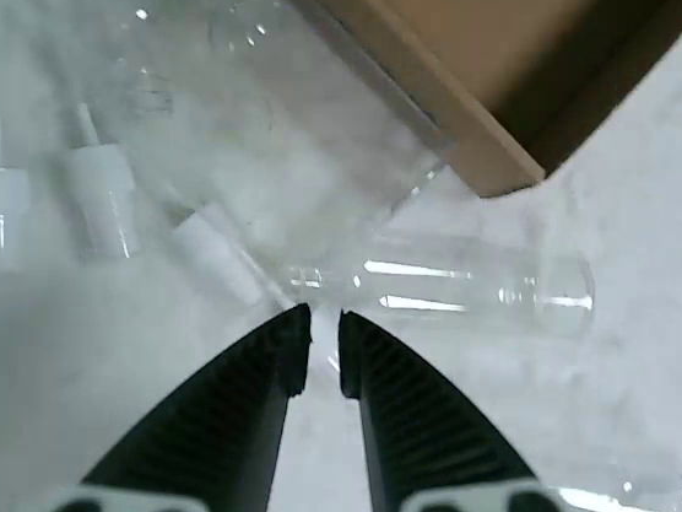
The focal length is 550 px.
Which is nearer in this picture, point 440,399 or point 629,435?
point 440,399

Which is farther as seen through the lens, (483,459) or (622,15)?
(622,15)

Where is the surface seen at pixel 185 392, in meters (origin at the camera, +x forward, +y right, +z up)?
(0.104, -0.029, -0.025)

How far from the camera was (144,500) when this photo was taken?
74 mm

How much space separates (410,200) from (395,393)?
0.157m

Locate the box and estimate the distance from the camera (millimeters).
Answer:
(196, 47), 246 millimeters

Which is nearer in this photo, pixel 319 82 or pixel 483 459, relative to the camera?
pixel 483 459

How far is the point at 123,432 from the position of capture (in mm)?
236

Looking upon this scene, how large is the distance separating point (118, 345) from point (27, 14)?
144mm

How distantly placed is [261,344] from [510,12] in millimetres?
223

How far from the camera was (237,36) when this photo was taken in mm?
249

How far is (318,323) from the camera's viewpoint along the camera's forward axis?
24.9 cm

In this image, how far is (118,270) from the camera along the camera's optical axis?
24.0 centimetres

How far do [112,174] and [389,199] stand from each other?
0.398 ft

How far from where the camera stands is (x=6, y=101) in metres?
0.235

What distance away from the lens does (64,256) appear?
238mm

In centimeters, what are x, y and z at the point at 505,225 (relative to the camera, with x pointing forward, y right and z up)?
(26.3, 7.9, 1.5)

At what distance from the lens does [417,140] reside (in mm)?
259
